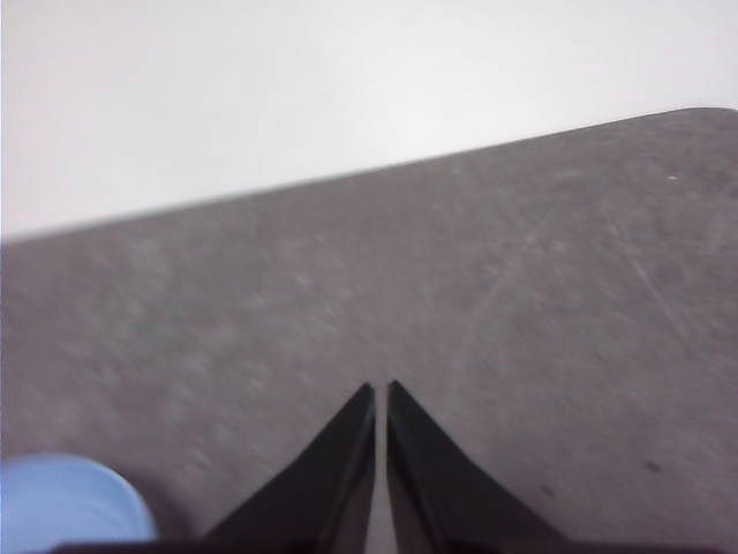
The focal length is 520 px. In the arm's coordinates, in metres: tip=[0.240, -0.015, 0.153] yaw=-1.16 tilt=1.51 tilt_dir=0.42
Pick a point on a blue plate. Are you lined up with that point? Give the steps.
Blue plate: pixel (60, 496)
Going straight down, the gripper lands: below the picture
Offset right in the picture ~ -0.200 m
Offset up in the picture ~ 0.107 m
Picture right, in the arm's axes = (cos(yaw), sin(yaw)) = (cos(-1.16), sin(-1.16)) = (0.399, -0.917)
Picture up, in the arm's axes = (-sin(yaw), cos(yaw)) = (0.917, 0.399)
Move = offset right * picture right + offset up * picture up = -0.200 * (0.399, -0.917) + 0.107 * (0.917, 0.399) = (0.018, 0.226) m
Goal = tip + move = (0.240, -0.015) + (0.018, 0.226) = (0.258, 0.211) m
Distance to move = sqrt(0.018**2 + 0.226**2) = 0.227 m
Lined up (within 0.02 m)? 0.227 >= 0.02, so no
